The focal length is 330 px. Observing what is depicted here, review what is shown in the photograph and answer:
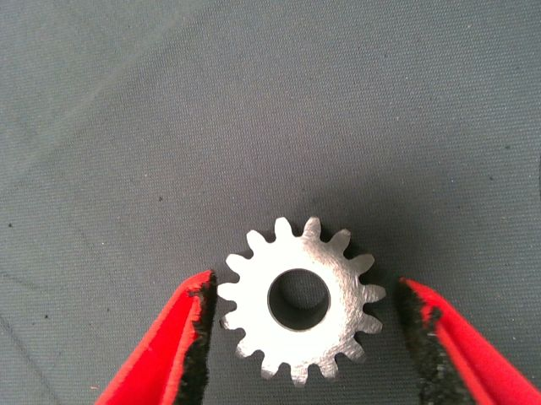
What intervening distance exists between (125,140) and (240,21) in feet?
0.19

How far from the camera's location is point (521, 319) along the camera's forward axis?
9.4 centimetres

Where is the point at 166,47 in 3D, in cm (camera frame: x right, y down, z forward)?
(-4.0, -5.7, 11.8)

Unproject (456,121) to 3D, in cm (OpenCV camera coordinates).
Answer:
(5.7, -2.7, 10.2)

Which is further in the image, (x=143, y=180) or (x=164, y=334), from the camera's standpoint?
(x=143, y=180)

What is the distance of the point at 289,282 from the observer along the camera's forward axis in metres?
0.10

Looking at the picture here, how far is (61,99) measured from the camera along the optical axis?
122 mm

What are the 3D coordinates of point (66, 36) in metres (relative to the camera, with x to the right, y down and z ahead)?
(-0.080, -0.065, 0.124)

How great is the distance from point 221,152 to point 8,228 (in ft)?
0.28

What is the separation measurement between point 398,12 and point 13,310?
0.17 metres

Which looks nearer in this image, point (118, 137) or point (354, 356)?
point (354, 356)

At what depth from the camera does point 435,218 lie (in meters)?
0.10

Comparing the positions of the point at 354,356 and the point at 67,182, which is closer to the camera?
the point at 354,356

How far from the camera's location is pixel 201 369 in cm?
7.3

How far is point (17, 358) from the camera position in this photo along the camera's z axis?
115 millimetres

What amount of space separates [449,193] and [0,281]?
0.520 feet

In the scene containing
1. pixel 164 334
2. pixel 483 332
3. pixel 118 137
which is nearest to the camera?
pixel 164 334

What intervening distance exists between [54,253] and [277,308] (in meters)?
0.08

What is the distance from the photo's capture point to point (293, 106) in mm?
110

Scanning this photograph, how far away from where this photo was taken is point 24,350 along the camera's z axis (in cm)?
11.5

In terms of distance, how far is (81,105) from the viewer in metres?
0.12

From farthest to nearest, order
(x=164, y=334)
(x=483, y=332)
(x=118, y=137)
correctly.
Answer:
(x=118, y=137) → (x=483, y=332) → (x=164, y=334)

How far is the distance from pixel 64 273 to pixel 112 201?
31 mm
